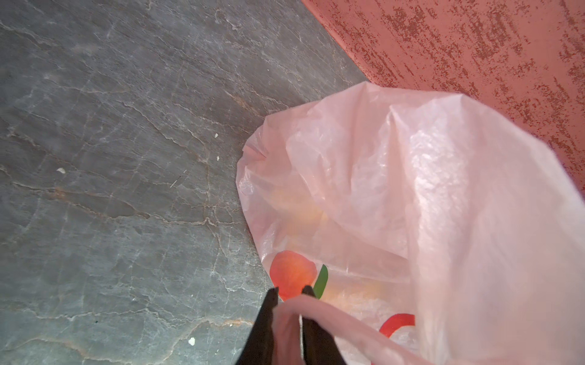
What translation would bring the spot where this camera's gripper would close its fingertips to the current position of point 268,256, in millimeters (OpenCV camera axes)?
(-26, 34, 153)

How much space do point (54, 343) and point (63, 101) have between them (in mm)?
195

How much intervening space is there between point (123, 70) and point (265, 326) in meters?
0.29

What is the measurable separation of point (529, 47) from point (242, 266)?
595 mm

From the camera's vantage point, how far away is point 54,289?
0.538 ft

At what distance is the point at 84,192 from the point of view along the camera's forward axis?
0.19m

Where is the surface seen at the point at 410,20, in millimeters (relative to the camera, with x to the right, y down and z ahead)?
(240, -300, 410)

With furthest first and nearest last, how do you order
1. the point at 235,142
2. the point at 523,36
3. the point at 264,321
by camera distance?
the point at 523,36
the point at 235,142
the point at 264,321

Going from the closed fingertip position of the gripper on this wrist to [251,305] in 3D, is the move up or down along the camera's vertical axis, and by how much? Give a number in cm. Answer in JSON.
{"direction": "down", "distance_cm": 8.3}

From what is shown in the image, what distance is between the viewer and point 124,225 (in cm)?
19.7

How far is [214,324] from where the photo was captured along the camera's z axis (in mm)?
213

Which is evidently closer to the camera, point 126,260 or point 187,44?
point 126,260

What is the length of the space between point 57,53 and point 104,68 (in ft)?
0.12

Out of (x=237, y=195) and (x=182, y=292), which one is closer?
(x=182, y=292)

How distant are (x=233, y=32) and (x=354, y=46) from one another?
30.2 cm

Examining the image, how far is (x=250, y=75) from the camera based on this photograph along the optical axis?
0.32m

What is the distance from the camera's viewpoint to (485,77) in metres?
0.43

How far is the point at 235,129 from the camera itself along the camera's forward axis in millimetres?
283

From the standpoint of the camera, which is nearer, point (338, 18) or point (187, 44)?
point (187, 44)

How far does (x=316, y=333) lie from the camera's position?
67 mm

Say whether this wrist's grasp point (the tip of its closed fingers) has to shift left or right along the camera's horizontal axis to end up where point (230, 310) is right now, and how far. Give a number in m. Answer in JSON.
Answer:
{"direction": "left", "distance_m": 0.065}

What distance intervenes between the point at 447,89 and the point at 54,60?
2.145 ft

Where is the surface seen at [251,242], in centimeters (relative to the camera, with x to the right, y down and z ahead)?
(-4.8, 7.1, 25.4)

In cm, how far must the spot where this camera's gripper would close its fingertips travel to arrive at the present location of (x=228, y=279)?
16.1

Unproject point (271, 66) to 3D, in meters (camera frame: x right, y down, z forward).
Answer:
(-0.031, -0.181, 0.347)

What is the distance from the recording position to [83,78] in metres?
0.21

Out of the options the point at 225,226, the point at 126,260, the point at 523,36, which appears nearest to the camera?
the point at 126,260
